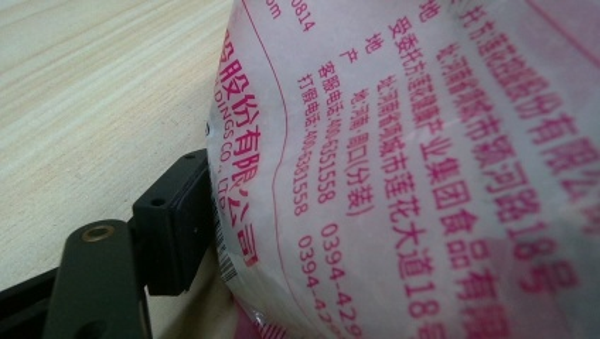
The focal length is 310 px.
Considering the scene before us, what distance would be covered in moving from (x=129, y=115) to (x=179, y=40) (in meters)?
0.045

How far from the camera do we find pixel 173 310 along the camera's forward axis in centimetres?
8.9

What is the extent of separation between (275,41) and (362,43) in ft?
0.069

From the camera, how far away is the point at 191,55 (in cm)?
13.5

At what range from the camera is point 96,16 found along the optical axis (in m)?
0.134

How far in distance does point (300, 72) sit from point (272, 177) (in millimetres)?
25

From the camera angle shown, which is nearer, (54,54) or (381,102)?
(381,102)

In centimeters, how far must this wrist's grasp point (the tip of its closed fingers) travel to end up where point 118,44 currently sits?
10.7

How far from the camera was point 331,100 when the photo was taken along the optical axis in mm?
66

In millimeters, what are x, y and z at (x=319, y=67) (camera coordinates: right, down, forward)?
(4, -23, 68)

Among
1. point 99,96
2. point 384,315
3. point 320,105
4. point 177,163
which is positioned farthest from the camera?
point 99,96

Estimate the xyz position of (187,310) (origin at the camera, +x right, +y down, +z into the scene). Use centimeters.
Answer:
(-3.3, 4.1, 9.0)

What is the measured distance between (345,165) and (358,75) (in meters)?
0.020

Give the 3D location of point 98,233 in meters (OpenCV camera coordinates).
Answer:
(-0.044, 0.014, 0.067)

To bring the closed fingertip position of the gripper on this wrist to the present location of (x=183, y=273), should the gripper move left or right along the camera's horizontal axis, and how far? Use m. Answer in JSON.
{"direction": "left", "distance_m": 0.037}

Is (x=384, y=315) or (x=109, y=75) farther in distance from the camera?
(x=109, y=75)

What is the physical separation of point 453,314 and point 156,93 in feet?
0.404

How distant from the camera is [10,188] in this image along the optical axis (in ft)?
0.311

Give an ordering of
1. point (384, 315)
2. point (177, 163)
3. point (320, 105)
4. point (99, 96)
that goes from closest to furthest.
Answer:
point (384, 315), point (320, 105), point (177, 163), point (99, 96)

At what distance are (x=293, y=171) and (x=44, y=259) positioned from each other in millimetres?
80

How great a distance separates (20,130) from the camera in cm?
10.4

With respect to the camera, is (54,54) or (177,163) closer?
(177,163)

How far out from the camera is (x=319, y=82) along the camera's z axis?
0.068 metres

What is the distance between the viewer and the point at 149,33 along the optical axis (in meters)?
0.136

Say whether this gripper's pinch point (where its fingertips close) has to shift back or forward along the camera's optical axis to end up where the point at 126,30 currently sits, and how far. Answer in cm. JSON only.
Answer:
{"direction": "forward", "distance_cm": 2.0}

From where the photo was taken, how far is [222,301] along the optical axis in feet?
0.306

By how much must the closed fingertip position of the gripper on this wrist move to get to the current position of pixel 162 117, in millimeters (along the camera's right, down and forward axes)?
(-63, -27, 4)
